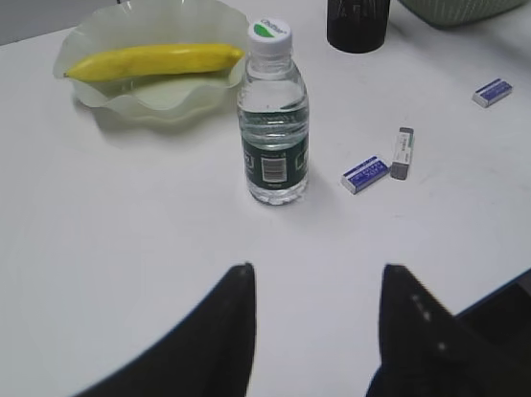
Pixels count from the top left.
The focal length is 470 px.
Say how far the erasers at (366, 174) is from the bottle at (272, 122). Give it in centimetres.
Roughly 12.9 centimetres
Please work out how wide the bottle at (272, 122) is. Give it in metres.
Roughly 0.056 metres
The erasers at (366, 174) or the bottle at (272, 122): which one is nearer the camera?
The bottle
